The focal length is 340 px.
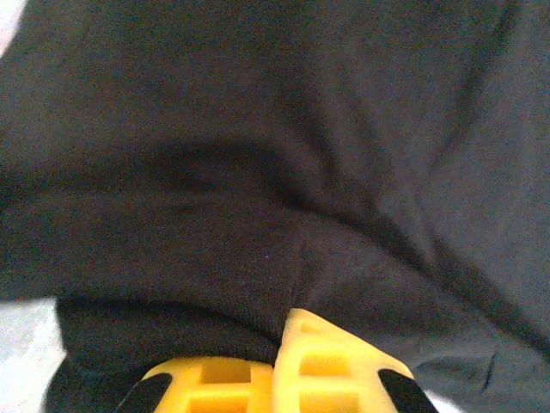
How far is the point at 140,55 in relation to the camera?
0.372ft

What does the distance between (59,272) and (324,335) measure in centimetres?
8.2

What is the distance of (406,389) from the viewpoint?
62 mm

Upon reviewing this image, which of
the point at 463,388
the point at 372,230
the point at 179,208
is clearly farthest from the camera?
the point at 463,388

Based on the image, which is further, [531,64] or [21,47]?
[531,64]

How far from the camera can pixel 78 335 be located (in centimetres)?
8.7

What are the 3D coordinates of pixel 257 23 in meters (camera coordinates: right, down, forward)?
(-0.005, -0.064, 0.117)

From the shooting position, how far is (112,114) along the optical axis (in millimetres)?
115

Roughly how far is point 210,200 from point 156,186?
2.1 centimetres

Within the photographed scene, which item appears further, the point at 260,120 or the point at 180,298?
the point at 260,120

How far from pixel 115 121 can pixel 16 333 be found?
0.094 meters

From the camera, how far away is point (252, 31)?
0.387ft

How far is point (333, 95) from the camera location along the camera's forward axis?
0.130 metres

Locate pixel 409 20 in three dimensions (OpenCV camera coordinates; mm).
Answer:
(53, -72, 128)

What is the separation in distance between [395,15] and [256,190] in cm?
8.5

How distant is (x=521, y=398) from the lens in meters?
0.198

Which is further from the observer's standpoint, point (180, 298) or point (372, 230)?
point (372, 230)

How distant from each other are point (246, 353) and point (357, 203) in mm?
87

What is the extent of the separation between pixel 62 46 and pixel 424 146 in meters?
0.142

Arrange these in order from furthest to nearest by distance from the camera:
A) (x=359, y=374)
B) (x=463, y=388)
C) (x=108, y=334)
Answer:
(x=463, y=388) > (x=108, y=334) > (x=359, y=374)

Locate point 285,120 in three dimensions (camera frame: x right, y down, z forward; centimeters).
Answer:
(0.6, -3.3, 12.9)

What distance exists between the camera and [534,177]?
16.0 cm

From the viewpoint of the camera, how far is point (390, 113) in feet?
0.453
